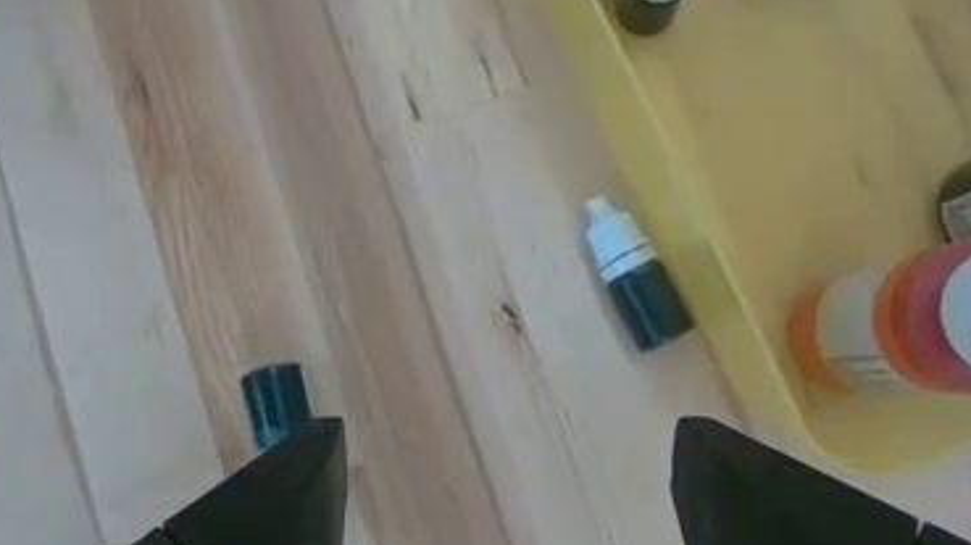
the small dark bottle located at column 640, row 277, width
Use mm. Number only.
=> 18
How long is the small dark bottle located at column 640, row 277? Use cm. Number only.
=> 4.9
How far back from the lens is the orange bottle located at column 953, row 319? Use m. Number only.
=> 0.176
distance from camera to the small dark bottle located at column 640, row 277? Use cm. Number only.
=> 25.1
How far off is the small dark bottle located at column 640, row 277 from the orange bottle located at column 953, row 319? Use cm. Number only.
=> 8.9
